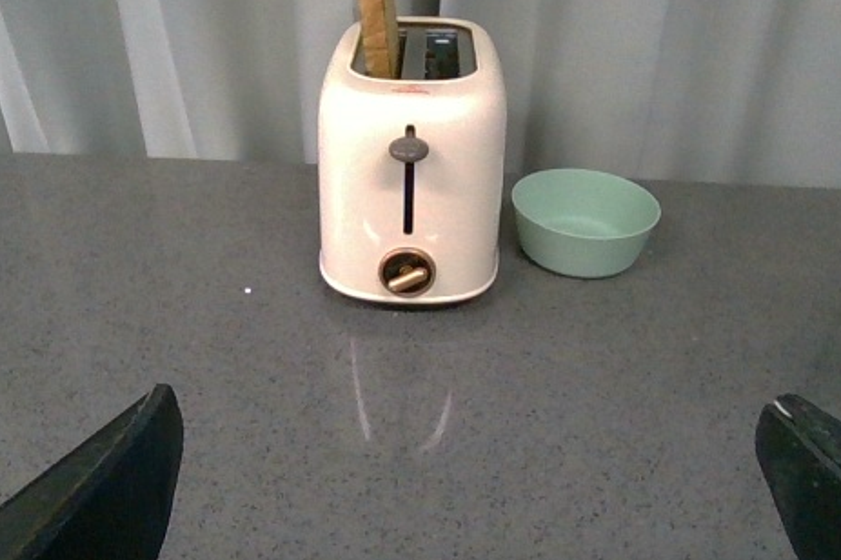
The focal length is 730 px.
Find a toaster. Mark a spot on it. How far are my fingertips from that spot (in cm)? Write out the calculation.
Where the fingertips would meet: pixel (462, 415), depth ≈ 10.2 cm
Toaster: pixel (413, 142), depth ≈ 44.4 cm
Ahead = object depth − fingertip depth = 44.4 − 10.2 = 34.2 cm
Right of the fingertips ≈ 0.0 cm
Down from the fingertips ≈ -9.5 cm
Total distance = √(ahead² + right² + down²) = √(34.2² + 0.0² + (-9.5)²) = 35.5 cm
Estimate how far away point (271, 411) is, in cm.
45.0
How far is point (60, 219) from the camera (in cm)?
66.5
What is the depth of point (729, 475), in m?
0.409
